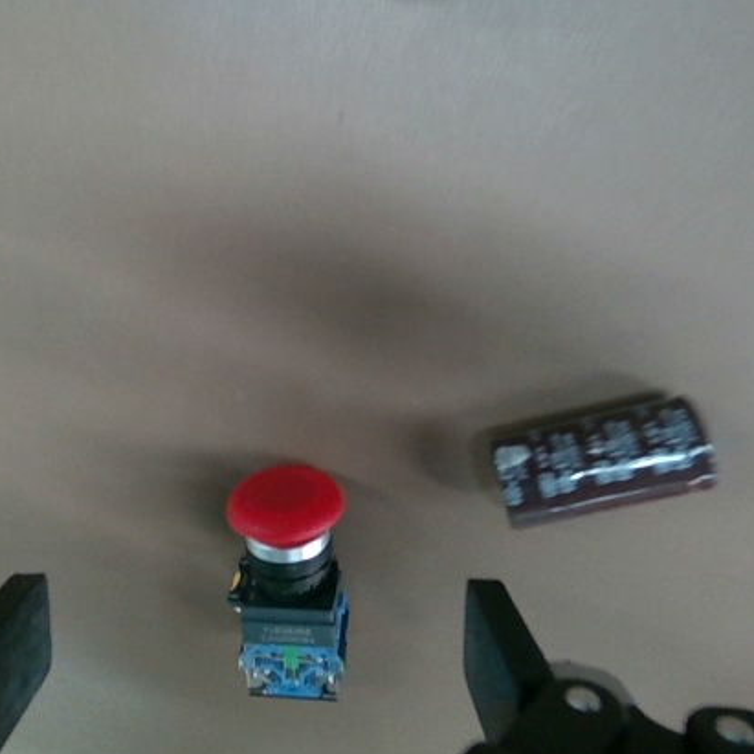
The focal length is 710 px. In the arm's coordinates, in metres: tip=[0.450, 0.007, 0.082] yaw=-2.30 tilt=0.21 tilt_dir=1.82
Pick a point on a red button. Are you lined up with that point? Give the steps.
Red button: pixel (287, 529)
Where the gripper would land: (307, 437)
Error right in the image ≈ -0.002 m
Error up in the image ≈ -0.017 m
Image right, in the arm's axes = (cos(yaw), sin(yaw)) = (cos(-2.30), sin(-2.30)) = (-0.666, -0.746)
Image up, in the arm's axes = (-sin(yaw), cos(yaw)) = (0.746, -0.666)
Move = error right * image right + error up * image up = -0.002 * (-0.666, -0.746) + (-0.017) * (0.746, -0.666) = (-0.011, 0.013) m
Target = tip + move = (0.450, 0.007) + (-0.011, 0.013) = (0.439, 0.020) m
Distance to move = sqrt((-0.011)^2 + 0.013^2) = 0.017 m
Lined up (within 0.02 m)? 0.017 < 0.02, so yes
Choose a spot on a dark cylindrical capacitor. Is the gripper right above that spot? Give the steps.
Dark cylindrical capacitor: pixel (604, 455)
Where the gripper would land: (307, 437)
Error right in the image ≈ 0.093 m
Error up in the image ≈ 0.009 m, after correcting for the viewing angle (in raw pixels, the point is below the landing spot)
Image right, in the arm's axes = (cos(yaw), sin(yaw)) = (cos(-2.30), sin(-2.30)) = (-0.666, -0.746)
Image up, in the arm's axes = (-sin(yaw), cos(yaw)) = (0.746, -0.666)
Move = error right * image right + error up * image up = 0.093 * (-0.666, -0.746) + 0.009 * (0.746, -0.666) = (-0.055, -0.075) m
Target = tip + move = (0.450, 0.007) + (-0.055, -0.075) = (0.395, -0.068) m
Distance to move = sqrt((-0.055)^2 + (-0.075)^2) = 0.093 m
Lined up (within 0.02 m)? 0.093 >= 0.02, so no
